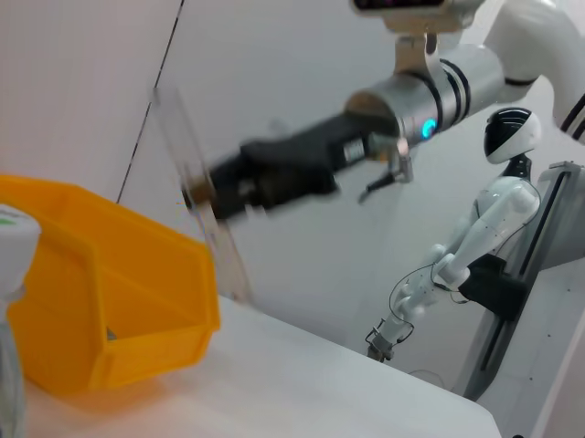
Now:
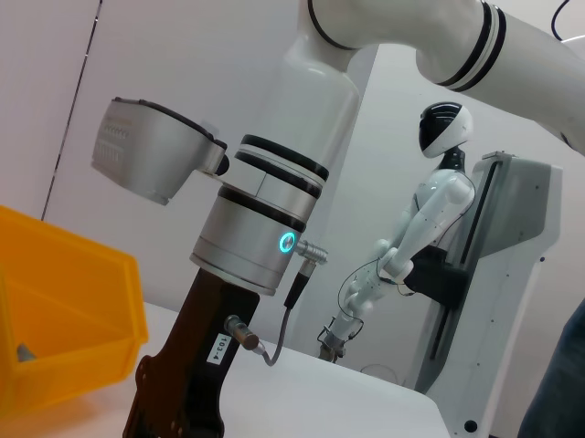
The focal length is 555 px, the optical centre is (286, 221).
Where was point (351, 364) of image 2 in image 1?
[400, 367]
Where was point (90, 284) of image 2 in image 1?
[168, 271]
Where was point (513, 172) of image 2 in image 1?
[580, 184]
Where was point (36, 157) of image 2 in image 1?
[116, 146]
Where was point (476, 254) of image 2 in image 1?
[537, 266]
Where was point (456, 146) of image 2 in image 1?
[523, 153]
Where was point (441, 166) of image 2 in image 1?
[505, 173]
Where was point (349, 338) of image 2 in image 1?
[398, 341]
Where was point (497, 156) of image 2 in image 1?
[566, 166]
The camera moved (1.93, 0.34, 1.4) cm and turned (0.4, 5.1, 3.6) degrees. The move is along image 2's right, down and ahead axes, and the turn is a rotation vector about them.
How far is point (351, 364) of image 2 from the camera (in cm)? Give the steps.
In image 1: (400, 367)
Lens distortion: small
Without the rotation = (400, 367) rotated by (-0.4, -5.1, -3.6) degrees = (358, 363)
Disparity in x = 358 - 351 = 7 px, too small to triangulate
Depth ≈ 230.0 cm
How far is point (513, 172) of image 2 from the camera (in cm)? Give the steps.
In image 1: (580, 184)
Lens distortion: small
Without the rotation = (580, 184) rotated by (-0.4, -5.1, -3.6) degrees = (517, 173)
Disparity in x = 517 - 513 = 4 px, too small to triangulate
Depth ≈ 191.5 cm
